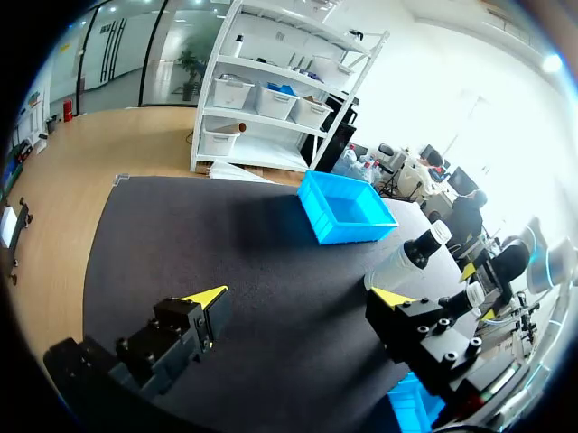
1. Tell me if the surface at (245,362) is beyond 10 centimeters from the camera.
Yes
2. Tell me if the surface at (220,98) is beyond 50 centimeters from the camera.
Yes
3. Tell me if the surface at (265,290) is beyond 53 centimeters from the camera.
No
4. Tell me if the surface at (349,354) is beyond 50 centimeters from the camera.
No
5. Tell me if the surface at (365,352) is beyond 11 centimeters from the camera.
Yes
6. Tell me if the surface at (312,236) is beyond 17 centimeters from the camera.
Yes
